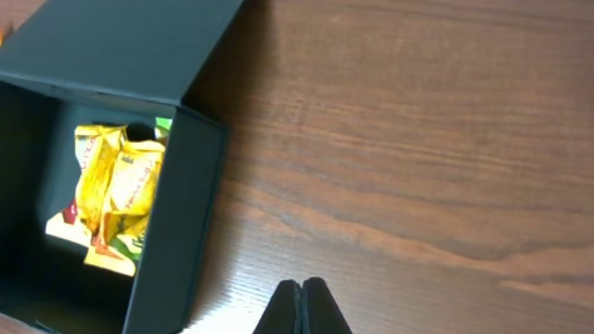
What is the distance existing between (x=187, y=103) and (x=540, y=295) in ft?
1.058

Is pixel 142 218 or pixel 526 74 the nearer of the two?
pixel 526 74

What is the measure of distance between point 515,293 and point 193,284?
0.250 meters

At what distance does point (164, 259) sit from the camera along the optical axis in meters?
0.301

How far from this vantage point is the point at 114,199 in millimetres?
337

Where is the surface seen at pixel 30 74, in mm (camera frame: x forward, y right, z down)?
(325, -216, -75)

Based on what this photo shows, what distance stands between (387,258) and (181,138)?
7.07 inches

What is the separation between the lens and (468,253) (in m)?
0.298

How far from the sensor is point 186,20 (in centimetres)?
33.2

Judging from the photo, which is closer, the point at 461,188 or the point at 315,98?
the point at 461,188

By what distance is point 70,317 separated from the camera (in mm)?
325

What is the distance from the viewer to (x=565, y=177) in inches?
11.28

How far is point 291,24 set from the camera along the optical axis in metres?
0.358

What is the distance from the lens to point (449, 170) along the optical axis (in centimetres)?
30.8

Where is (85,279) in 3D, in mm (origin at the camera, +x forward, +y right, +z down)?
(378, -197, 105)

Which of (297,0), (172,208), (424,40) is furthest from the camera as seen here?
(297,0)

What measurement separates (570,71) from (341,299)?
241 mm

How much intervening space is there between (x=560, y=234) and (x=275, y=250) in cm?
21.1

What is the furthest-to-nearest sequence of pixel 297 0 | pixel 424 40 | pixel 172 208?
pixel 297 0 → pixel 424 40 → pixel 172 208

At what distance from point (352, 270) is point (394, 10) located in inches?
8.46

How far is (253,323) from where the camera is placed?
1.097ft

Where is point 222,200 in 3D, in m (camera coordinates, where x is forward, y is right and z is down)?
(0.355, -0.065, 0.029)
